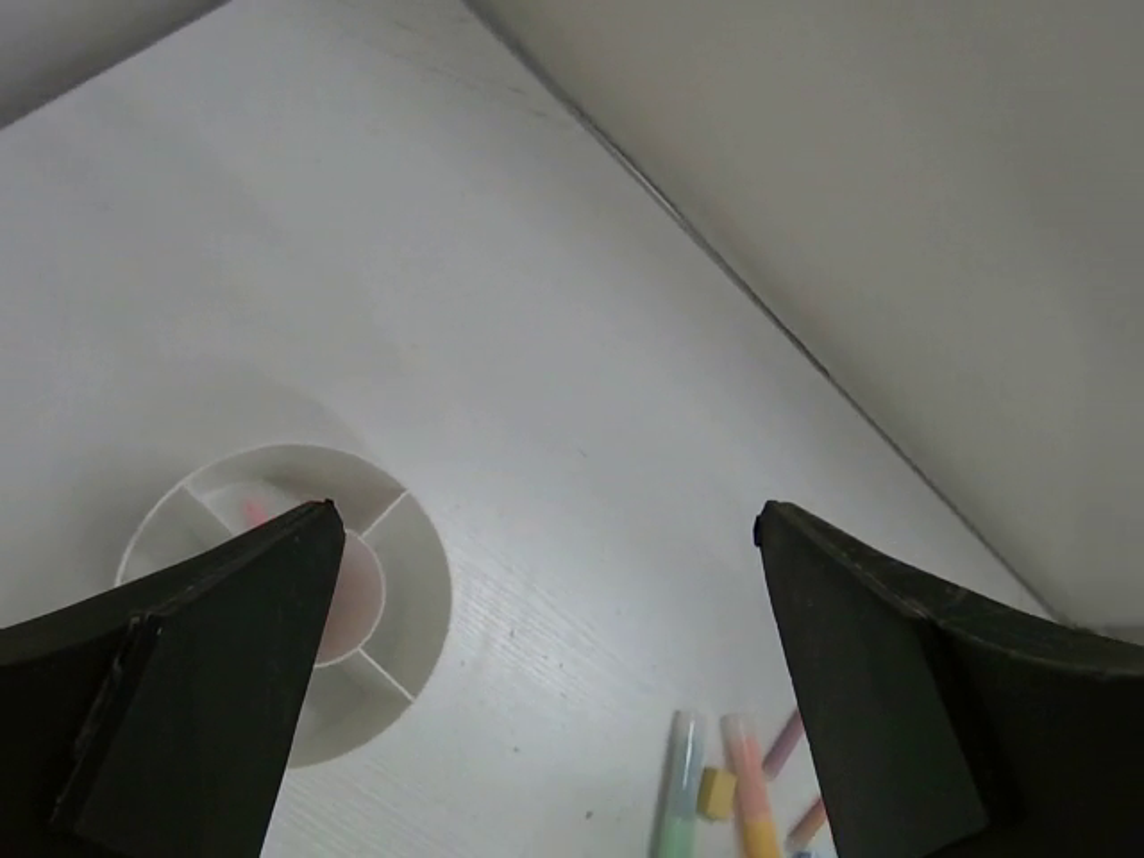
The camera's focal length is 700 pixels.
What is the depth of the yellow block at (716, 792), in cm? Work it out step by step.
Real size ≈ 3.4 cm
Edges: (713, 819), (720, 770)
Size in pixels = √((720 − 713)² + (819 − 770)²) = 49 px
Distance = focal length × real size / size in pixels = 700 × 3.4 / 49 = 48.6 cm
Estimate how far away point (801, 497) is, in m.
0.663
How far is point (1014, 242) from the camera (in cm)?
56.8
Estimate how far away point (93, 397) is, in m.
0.373
